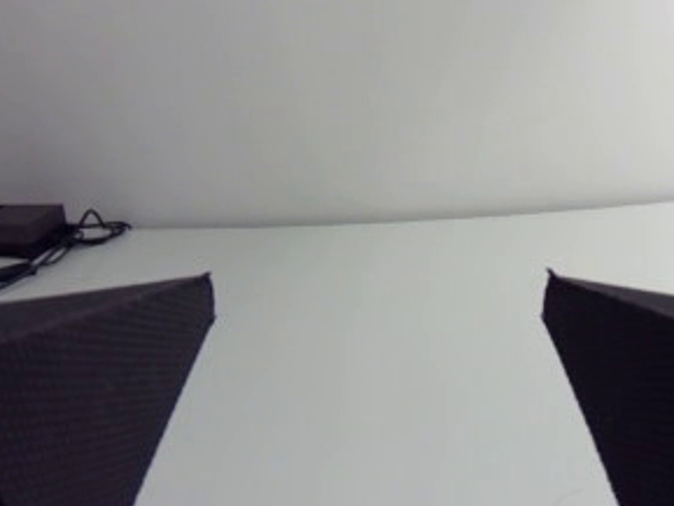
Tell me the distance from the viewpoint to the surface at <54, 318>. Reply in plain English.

Somewhere near 6.4 cm.

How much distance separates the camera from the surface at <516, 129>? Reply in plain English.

Its depth is about 75.3 cm.

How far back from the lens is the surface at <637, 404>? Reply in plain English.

Somewhere near 7.3 cm.

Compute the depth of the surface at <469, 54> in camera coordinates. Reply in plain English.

It's 71.2 cm away.

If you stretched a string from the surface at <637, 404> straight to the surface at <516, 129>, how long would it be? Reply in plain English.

About 74.6 cm apart.

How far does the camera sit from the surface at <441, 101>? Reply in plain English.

74.2 cm.

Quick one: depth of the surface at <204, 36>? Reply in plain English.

The surface at <204, 36> sits about 71.9 cm away.

